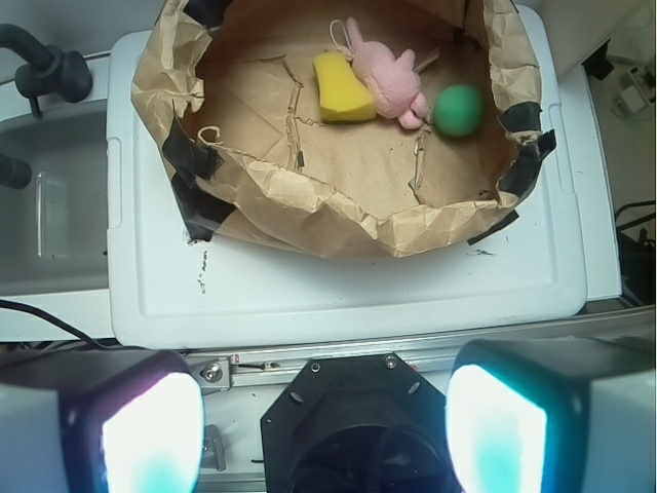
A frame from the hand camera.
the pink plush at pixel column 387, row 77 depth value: 26cm
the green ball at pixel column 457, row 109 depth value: 26cm
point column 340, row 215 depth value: 17cm
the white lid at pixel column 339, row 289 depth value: 28cm
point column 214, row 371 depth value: 28cm
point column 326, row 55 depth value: 27cm
